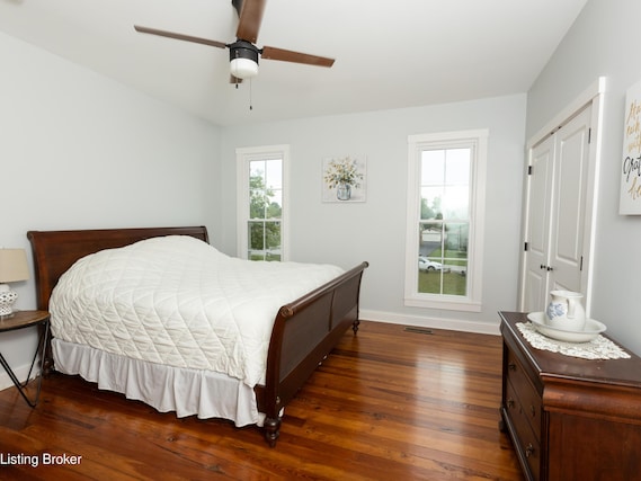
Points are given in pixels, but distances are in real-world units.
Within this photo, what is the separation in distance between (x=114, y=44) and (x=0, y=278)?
1.85 metres

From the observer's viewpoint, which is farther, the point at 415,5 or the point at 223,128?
the point at 223,128

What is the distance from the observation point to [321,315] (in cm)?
251

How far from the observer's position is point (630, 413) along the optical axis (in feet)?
3.52

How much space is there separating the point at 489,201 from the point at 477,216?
0.21 meters

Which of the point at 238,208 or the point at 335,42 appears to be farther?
the point at 238,208

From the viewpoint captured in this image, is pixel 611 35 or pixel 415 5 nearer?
pixel 611 35

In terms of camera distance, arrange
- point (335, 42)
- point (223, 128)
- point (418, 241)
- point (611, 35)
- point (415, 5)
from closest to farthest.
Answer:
point (611, 35) → point (415, 5) → point (335, 42) → point (418, 241) → point (223, 128)

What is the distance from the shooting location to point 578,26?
84.1 inches

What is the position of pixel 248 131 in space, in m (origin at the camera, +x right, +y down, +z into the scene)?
(-1.00, -1.52, 4.55)

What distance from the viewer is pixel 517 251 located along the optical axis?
140 inches

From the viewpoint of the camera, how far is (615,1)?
5.54ft

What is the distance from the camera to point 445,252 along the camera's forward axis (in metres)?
3.90

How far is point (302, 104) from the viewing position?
3.73 m

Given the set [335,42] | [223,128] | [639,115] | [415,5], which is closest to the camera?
[639,115]

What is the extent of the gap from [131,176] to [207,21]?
6.03 feet

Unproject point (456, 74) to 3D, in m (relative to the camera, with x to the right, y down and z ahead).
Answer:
(1.24, -1.51, 3.00)

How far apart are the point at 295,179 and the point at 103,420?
126 inches

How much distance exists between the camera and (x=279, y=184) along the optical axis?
4.48m

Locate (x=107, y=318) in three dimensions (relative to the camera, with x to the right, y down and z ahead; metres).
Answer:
(-1.44, 0.52, 2.19)

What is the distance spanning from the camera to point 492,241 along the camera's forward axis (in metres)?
3.66

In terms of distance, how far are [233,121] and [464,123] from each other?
2875 millimetres

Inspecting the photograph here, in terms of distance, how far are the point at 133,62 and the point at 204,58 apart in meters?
0.65
